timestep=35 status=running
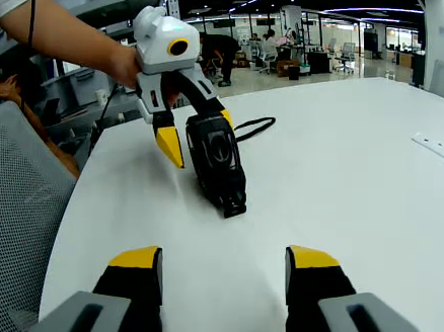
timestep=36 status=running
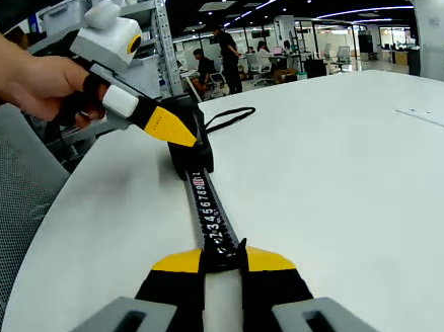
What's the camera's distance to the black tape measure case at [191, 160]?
Roughly 0.217 meters.
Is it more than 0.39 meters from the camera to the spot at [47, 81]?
Nope
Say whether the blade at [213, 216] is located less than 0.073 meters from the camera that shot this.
Nope
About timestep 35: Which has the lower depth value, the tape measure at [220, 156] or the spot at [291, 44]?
The tape measure at [220, 156] is closer.
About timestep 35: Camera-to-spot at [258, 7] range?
The depth is 4.775 meters.
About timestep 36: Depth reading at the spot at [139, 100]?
Around 0.186 meters.
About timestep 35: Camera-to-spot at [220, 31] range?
Around 5.026 meters.
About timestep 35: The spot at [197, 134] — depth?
0.206 meters.
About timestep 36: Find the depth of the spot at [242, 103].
Around 0.497 meters.
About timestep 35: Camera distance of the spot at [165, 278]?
The spot at [165, 278] sits about 0.156 meters away.
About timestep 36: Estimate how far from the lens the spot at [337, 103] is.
That's 0.368 meters.
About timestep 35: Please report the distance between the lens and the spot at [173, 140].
I'd estimate 0.236 meters.
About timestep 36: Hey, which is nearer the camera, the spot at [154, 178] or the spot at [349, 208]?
The spot at [349, 208] sits closer.
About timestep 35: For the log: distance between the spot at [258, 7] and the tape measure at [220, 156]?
They're about 6.446 meters apart.
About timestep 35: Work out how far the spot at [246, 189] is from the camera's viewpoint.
The camera is 0.242 meters from the spot at [246, 189].
